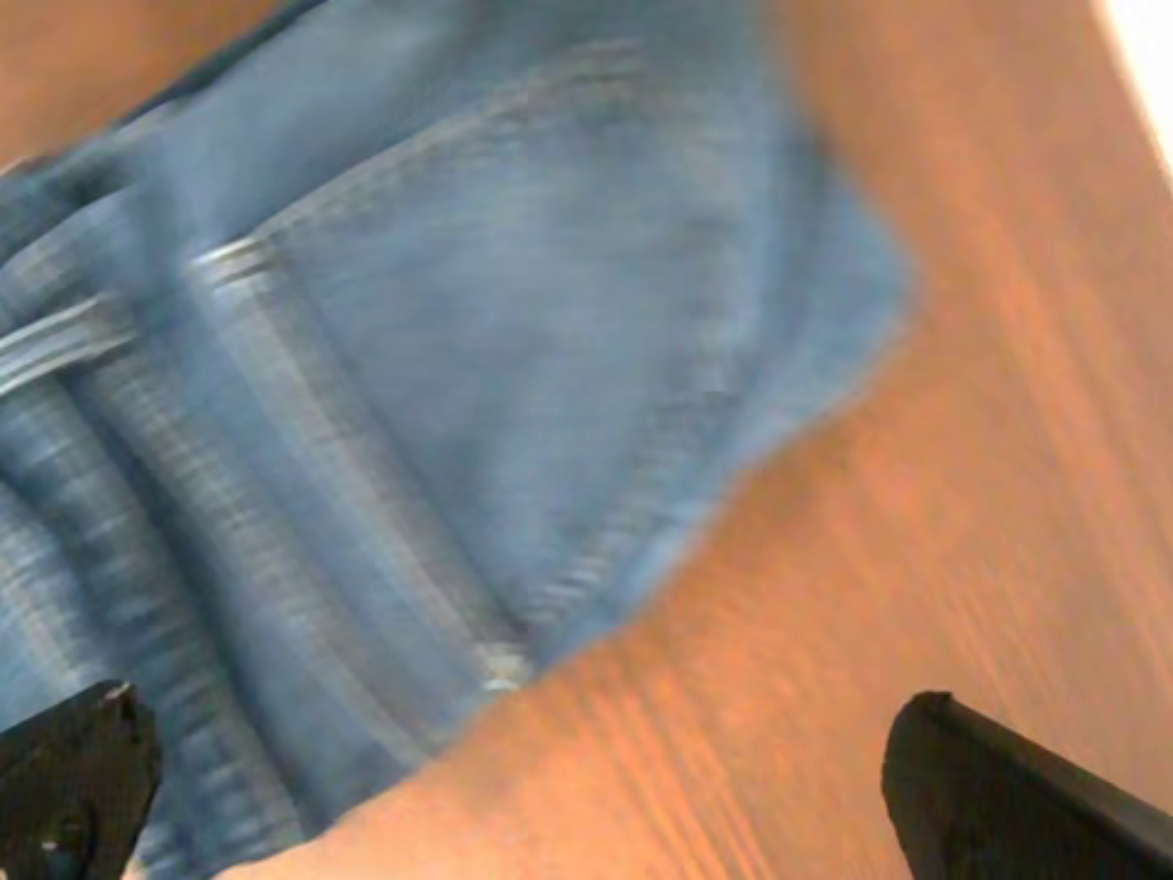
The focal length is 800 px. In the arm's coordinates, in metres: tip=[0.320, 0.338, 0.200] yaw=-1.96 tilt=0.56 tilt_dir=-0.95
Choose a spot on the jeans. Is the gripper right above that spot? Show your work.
Jeans: at (309, 367)
Where the gripper would land: (365, 570)
Gap right in the picture ≈ -0.017 m
Gap up in the picture ≈ 0.060 m
Picture right, in the arm's axes = (cos(yaw), sin(yaw)) = (cos(-1.96), sin(-1.96)) = (-0.379, -0.925)
Picture up, in the arm's axes = (-sin(yaw), cos(yaw)) = (0.925, -0.379)
Move = gap right × picture right + gap up × picture up = -0.017 × (-0.379, -0.925) + 0.060 × (0.925, -0.379) = (0.062, -0.007) m
Target = tip + move = (0.320, 0.338) + (0.062, -0.007) = (0.382, 0.331) m
Length of the move = √(0.062² + (-0.007)²) = 0.062 m
Lined up (within 0.02 m)? 0.062 ≥ 0.02, so no
